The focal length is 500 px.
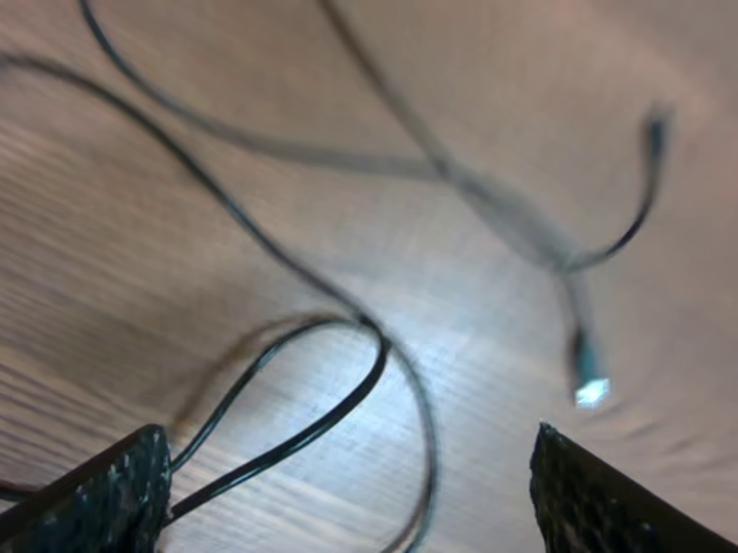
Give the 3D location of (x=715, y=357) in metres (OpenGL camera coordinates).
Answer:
(0.245, -0.057, -0.355)

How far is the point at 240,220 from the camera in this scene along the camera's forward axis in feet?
0.911

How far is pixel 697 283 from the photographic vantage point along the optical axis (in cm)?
35.7

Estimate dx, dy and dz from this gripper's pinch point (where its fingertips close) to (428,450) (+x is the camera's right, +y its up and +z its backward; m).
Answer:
(0.038, -0.069, -0.199)

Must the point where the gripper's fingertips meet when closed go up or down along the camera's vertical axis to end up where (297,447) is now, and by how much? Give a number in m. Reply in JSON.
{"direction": "down", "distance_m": 0.061}

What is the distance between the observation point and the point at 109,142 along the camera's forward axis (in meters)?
0.263

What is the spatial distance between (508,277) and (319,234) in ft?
0.402

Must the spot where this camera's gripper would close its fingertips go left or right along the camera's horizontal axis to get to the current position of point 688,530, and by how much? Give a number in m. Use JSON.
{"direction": "right", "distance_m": 0.041}

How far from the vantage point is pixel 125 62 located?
269mm

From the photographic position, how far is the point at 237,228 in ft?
0.908

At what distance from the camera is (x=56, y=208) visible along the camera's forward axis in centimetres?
25.4

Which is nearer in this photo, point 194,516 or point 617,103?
point 194,516

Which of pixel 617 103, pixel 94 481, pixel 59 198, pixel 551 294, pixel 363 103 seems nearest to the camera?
pixel 94 481

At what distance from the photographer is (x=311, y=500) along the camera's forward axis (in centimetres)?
27.4

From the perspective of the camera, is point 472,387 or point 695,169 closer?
point 472,387

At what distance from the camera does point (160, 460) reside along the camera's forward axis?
0.093 metres

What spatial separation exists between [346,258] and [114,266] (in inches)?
4.92

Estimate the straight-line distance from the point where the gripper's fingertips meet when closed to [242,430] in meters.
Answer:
0.191

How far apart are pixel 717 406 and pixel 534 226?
0.611 ft

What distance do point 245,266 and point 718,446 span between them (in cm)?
34.3

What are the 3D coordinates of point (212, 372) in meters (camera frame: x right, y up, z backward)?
(-0.084, -0.052, -0.266)

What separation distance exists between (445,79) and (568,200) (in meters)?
0.114

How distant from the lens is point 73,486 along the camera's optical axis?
6.7 centimetres

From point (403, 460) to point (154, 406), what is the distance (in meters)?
0.141

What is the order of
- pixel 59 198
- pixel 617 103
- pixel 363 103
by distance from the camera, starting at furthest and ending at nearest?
pixel 617 103
pixel 363 103
pixel 59 198

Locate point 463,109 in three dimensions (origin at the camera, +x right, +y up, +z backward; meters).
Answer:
(0.060, 0.107, -0.321)

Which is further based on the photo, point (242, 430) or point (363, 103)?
point (363, 103)
